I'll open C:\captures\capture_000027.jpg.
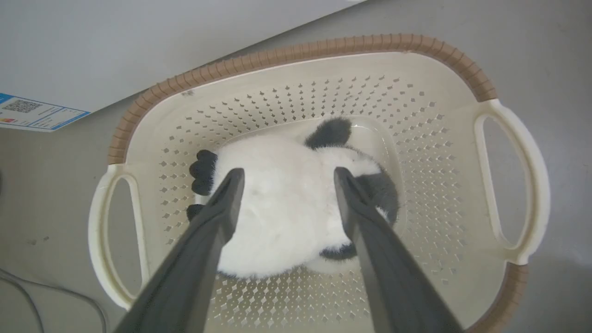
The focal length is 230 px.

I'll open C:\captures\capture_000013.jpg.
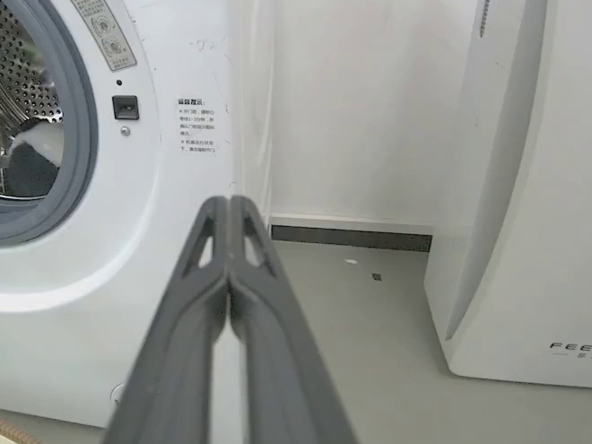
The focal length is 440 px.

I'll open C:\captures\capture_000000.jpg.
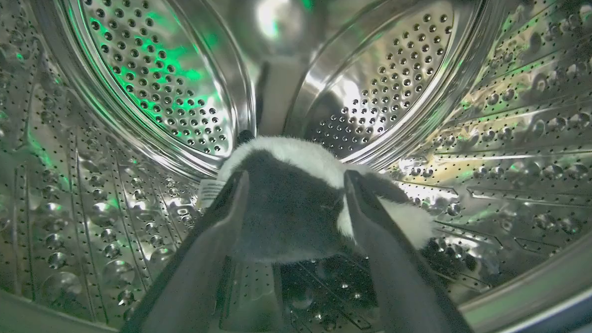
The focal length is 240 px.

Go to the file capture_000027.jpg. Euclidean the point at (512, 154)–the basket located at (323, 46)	308 millimetres
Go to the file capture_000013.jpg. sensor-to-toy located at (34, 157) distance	583 millimetres
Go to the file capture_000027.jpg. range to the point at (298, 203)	200 millimetres
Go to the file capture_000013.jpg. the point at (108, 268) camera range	447 millimetres
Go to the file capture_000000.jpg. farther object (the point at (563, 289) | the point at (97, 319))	the point at (97, 319)
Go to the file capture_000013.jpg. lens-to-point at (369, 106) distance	863 millimetres
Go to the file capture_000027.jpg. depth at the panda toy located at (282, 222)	195 millimetres
